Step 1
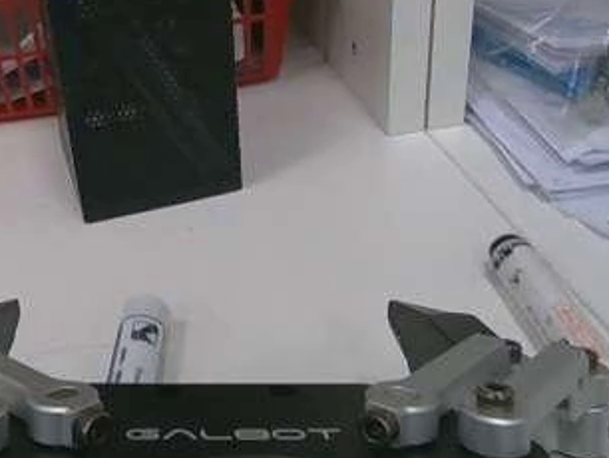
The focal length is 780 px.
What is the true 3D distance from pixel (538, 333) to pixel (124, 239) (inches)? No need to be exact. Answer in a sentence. From pixel (538, 333) to pixel (124, 239) it is 6 inches.
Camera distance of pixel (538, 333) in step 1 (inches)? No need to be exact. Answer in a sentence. Along the camera's viewing axis, pixel (538, 333) in step 1 is 11 inches out.
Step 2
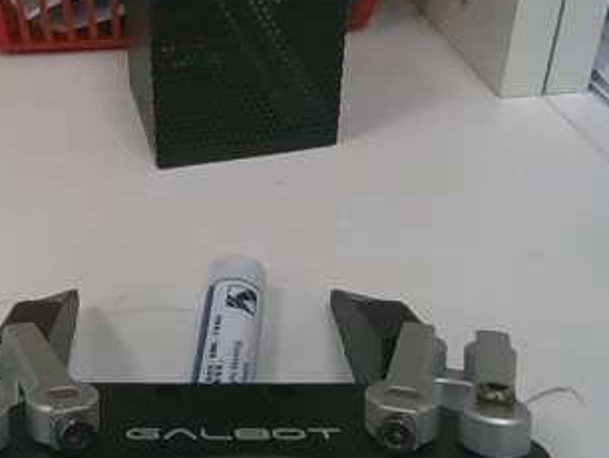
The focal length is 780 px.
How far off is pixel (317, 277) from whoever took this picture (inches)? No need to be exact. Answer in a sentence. The distance from the camera to pixel (317, 277) is 10 inches.
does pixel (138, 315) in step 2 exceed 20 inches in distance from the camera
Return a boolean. False
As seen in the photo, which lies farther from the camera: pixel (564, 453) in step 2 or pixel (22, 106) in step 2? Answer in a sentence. Comparing pixel (564, 453) in step 2 with pixel (22, 106) in step 2, the object at greater depth is pixel (22, 106) in step 2.
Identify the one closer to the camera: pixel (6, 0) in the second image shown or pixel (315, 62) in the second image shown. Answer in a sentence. Of pixel (315, 62) in the second image shown and pixel (6, 0) in the second image shown, the one nearer the lens is pixel (315, 62) in the second image shown.
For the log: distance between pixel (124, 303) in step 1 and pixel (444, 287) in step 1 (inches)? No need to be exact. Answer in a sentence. The real-world distance between pixel (124, 303) in step 1 and pixel (444, 287) in step 1 is approximately 5 inches.
